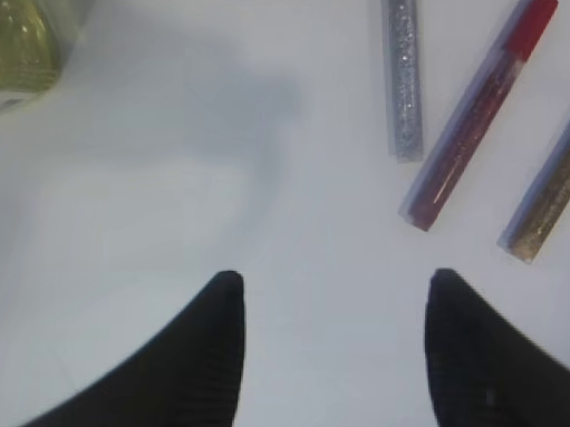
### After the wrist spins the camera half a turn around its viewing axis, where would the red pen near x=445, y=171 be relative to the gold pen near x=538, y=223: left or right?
right

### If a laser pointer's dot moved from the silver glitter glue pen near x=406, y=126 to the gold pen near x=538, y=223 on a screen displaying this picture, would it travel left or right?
right

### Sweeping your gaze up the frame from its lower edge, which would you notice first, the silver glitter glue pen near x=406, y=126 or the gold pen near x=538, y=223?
the gold pen

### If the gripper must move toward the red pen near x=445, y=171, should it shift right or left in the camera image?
right

